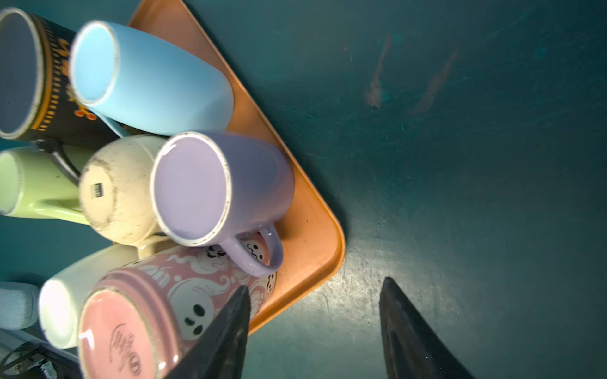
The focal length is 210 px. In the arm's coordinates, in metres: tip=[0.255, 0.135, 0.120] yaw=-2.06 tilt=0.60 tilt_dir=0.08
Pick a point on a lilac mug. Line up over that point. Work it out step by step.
Lilac mug: pixel (222, 183)
Where the gripper would land: (341, 237)
Error right in the picture ≈ -0.061 m
Error up in the picture ≈ 0.046 m
Picture right, in the arm's axes = (cos(yaw), sin(yaw)) = (cos(-2.06), sin(-2.06)) = (-0.470, -0.883)
Picture up, in the arm's axes = (-sin(yaw), cos(yaw)) = (0.883, -0.470)
Move = error right × picture right + error up × picture up = -0.061 × (-0.470, -0.883) + 0.046 × (0.883, -0.470) = (0.069, 0.032) m
Target = tip + move = (0.255, 0.135) + (0.069, 0.032) = (0.324, 0.167) m
Distance to move = √(0.069² + 0.032²) = 0.076 m
Lined up to begin with (within 0.02 m)? 0.076 ≥ 0.02, so no
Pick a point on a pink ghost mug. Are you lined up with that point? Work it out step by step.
Pink ghost mug: pixel (154, 303)
Where the gripper would land: (341, 237)
Error right in the picture ≈ -0.085 m
Error up in the picture ≈ -0.016 m
Picture right, in the arm's axes = (cos(yaw), sin(yaw)) = (cos(-2.06), sin(-2.06)) = (-0.470, -0.883)
Picture up, in the arm's axes = (-sin(yaw), cos(yaw)) = (0.883, -0.470)
Move = error right × picture right + error up × picture up = -0.085 × (-0.470, -0.883) + (-0.016) × (0.883, -0.470) = (0.026, 0.083) m
Target = tip + move = (0.255, 0.135) + (0.026, 0.083) = (0.281, 0.218) m
Distance to move = √(0.026² + 0.083²) = 0.087 m
Lined up (within 0.02 m)? 0.087 ≥ 0.02, so no
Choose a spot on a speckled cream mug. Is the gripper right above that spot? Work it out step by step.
Speckled cream mug: pixel (114, 178)
Where the gripper would land: (341, 237)
Error right in the picture ≈ -0.163 m
Error up in the picture ≈ 0.049 m
Picture right, in the arm's axes = (cos(yaw), sin(yaw)) = (cos(-2.06), sin(-2.06)) = (-0.470, -0.883)
Picture up, in the arm's axes = (-sin(yaw), cos(yaw)) = (0.883, -0.470)
Move = error right × picture right + error up × picture up = -0.163 × (-0.470, -0.883) + 0.049 × (0.883, -0.470) = (0.120, 0.121) m
Target = tip + move = (0.255, 0.135) + (0.120, 0.121) = (0.375, 0.256) m
Distance to move = √(0.120² + 0.121²) = 0.170 m
Lined up (within 0.02 m)? 0.170 ≥ 0.02, so no
